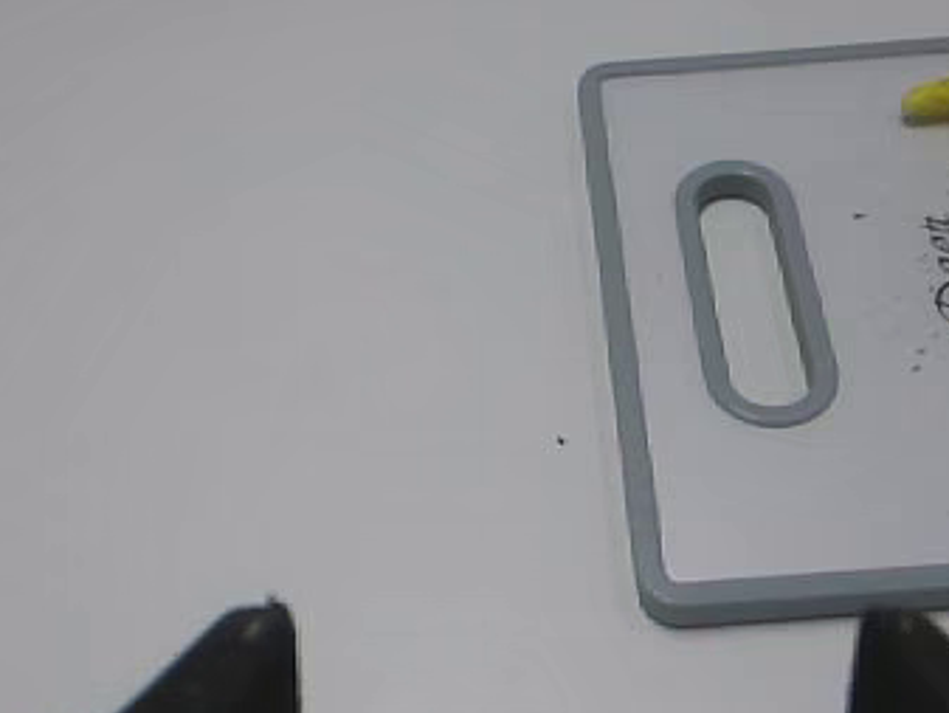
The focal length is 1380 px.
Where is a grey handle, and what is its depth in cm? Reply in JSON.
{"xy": [719, 181], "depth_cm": 46.5}
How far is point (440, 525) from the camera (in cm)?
38.9
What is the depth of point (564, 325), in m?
0.433
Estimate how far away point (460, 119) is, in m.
0.496
